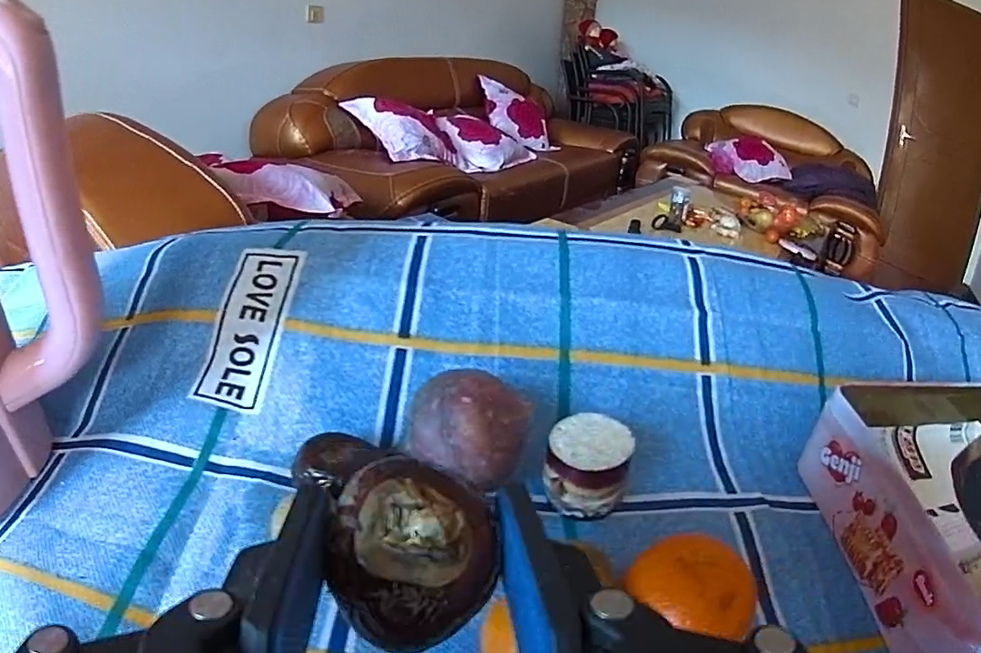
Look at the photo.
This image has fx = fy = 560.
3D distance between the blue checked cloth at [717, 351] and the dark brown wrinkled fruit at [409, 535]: 23 cm.
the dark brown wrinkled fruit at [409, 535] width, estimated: 4 cm.
